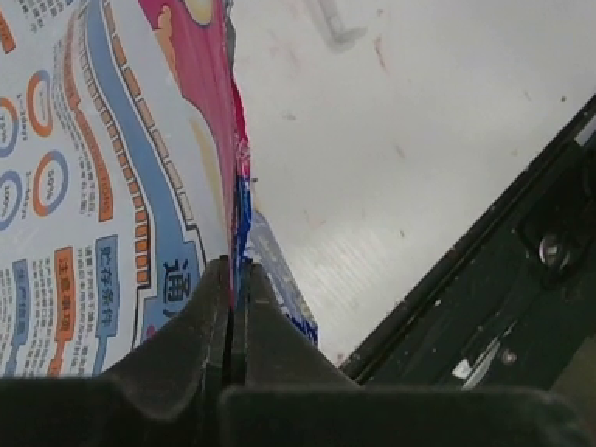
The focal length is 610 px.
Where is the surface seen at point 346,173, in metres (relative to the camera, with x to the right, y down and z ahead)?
(0.037, -0.039, 0.471)

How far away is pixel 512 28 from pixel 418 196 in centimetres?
18.8

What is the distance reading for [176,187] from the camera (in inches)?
6.31

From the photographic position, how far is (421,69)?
1.659 ft

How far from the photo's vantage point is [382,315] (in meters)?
0.468

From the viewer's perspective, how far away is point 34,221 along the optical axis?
0.223m

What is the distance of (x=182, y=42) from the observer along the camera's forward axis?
15.3 cm

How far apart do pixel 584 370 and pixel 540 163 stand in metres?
0.178

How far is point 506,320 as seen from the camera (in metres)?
0.505

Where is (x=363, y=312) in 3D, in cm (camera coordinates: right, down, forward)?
(4.9, 6.7, 46.2)

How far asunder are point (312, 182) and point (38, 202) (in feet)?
0.864

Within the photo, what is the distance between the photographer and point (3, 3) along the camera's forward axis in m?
0.230

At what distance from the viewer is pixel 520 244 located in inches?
20.42

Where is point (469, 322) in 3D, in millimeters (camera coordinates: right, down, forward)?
(136, 78, 494)

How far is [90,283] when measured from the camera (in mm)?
194

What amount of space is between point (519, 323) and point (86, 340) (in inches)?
15.91

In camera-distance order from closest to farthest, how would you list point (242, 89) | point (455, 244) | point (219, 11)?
point (219, 11) < point (242, 89) < point (455, 244)

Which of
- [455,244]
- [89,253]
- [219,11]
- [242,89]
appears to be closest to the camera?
[219,11]

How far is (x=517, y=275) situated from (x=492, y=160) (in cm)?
9.8

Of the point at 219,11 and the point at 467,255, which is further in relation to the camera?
the point at 467,255

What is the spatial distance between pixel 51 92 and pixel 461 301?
0.374m

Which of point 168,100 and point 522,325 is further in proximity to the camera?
point 522,325

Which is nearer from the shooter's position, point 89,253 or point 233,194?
point 233,194
